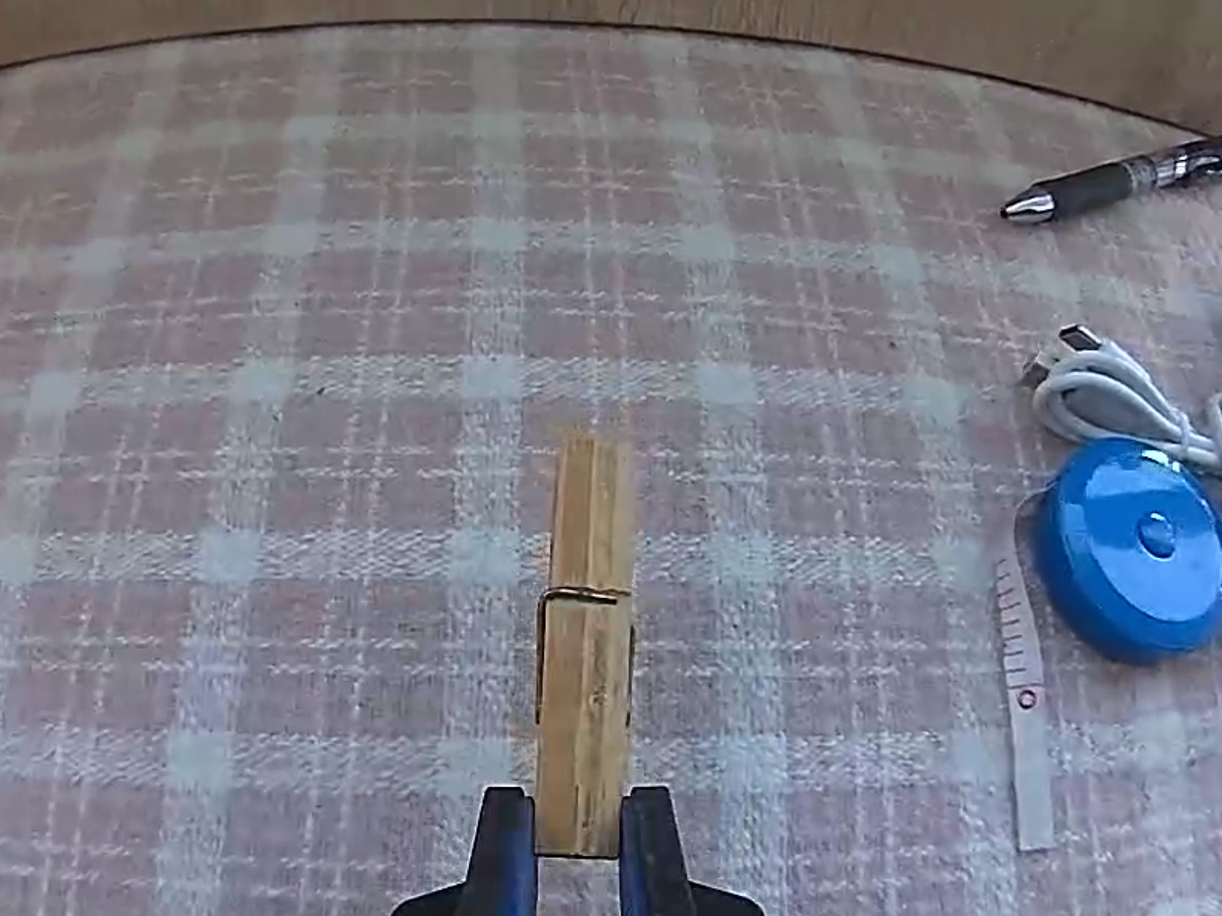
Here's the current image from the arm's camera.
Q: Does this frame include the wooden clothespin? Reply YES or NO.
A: YES
